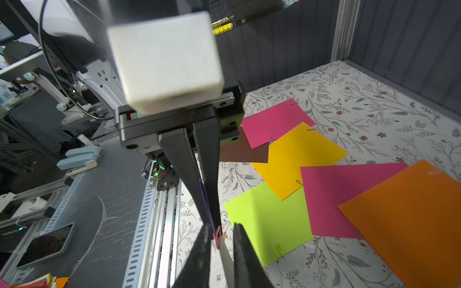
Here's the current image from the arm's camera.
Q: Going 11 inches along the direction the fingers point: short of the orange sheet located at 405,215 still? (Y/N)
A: N
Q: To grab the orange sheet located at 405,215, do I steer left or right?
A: right
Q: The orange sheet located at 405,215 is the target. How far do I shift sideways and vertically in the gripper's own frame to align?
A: 13.0 inches right, 6.1 inches down
